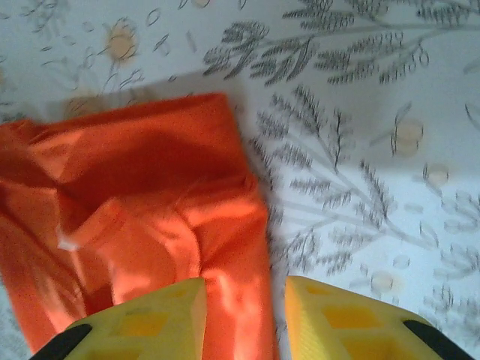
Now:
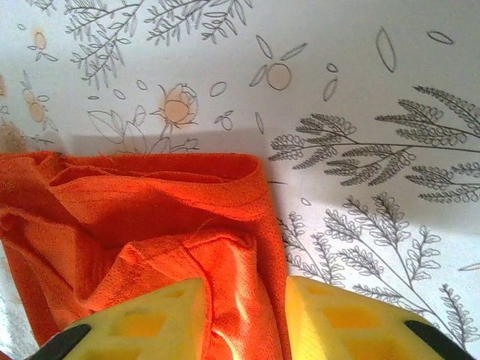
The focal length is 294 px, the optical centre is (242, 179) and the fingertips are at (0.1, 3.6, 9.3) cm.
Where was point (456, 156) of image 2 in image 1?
[350, 38]
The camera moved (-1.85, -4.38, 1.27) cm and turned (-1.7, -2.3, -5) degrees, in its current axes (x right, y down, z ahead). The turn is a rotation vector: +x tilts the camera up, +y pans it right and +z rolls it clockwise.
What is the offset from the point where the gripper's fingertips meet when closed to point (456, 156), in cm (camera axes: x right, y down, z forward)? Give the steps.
In image 1: (350, 38)
Lens distortion: small
Without the rotation = (350, 38) rotated by (1.7, 2.3, 5) degrees = (378, 35)
Disparity in y = 35 - 156 = -121 px
Pixels from centre = 35 - 179 = -144 px
Depth = (focal length · move down - pixels from centre · move ahead) / disparity = (294 · (-4.38) - (-144) · 1.27) / (-121) = (-1287.72 - (-182.88)) / (-121) = -1104.84 / (-121) = 9.1 cm
Right of the camera = (x - centre x) · depth / focal length = (456 - 242) · 9.1 / 294 = 6.6 cm
Down from the camera = (y - centre y) · depth / focal length = (156 - 179) · 9.1 / 294 = -0.7 cm
Offset = (right, down, depth) - fingertips = (6.6, -0.7, 9.1) - (0.1, 3.6, 9.3) = (6.5, -4.3, -0.2) cm
Between the fingers? no
